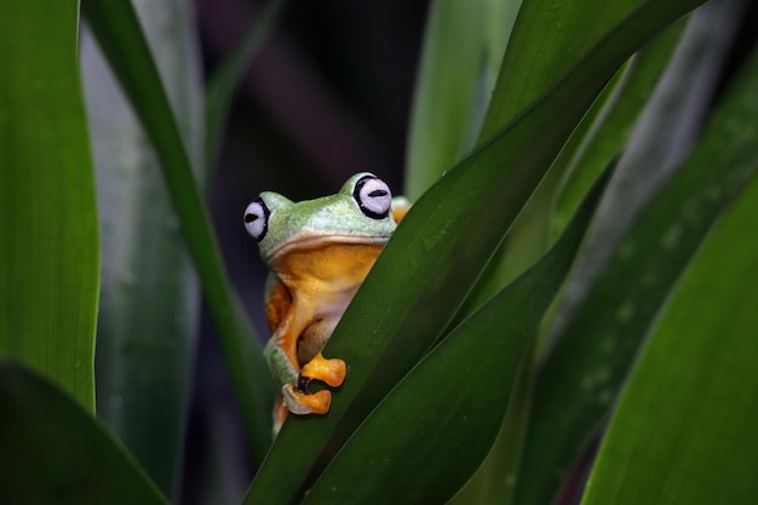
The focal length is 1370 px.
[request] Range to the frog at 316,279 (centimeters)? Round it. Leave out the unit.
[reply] 22
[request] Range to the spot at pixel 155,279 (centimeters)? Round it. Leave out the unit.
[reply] 24
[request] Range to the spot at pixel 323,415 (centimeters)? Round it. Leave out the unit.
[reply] 17
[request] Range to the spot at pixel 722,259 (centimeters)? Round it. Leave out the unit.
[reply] 14
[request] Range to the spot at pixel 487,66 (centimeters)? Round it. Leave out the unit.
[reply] 22
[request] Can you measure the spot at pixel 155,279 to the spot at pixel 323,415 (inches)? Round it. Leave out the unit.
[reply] 3
